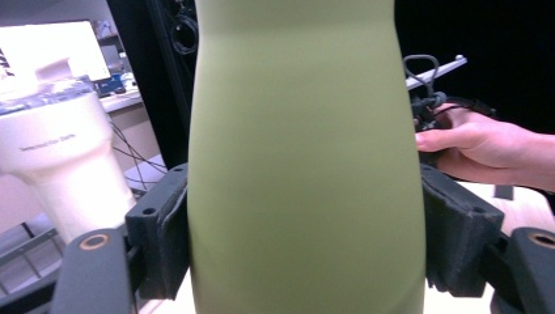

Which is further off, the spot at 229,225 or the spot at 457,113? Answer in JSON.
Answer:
{"result": "spot at 457,113"}
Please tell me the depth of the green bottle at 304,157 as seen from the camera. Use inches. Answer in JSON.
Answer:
{"result_in": 2}
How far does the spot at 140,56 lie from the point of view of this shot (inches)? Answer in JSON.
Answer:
{"result_in": 54}
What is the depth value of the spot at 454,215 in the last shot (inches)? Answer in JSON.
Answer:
{"result_in": 3}
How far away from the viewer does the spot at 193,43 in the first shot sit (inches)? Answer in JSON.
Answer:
{"result_in": 53}
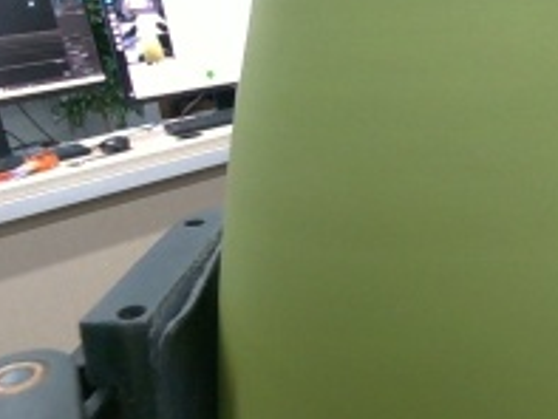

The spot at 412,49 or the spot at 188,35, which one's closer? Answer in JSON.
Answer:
{"result": "spot at 412,49"}
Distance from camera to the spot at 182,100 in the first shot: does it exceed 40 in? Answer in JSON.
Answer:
{"result": true}
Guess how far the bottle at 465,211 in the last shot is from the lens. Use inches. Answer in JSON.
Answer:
{"result_in": 2}
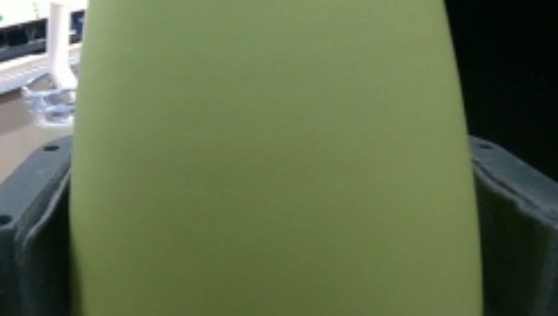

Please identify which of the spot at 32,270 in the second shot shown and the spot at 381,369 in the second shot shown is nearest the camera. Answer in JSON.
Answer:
{"result": "spot at 381,369 in the second shot shown"}
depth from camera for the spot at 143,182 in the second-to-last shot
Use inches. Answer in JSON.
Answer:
{"result_in": 59}
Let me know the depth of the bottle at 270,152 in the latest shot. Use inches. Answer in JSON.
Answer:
{"result_in": 2}
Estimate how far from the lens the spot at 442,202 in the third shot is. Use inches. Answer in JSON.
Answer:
{"result_in": 3}
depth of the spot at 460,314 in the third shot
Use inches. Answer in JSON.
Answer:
{"result_in": 3}
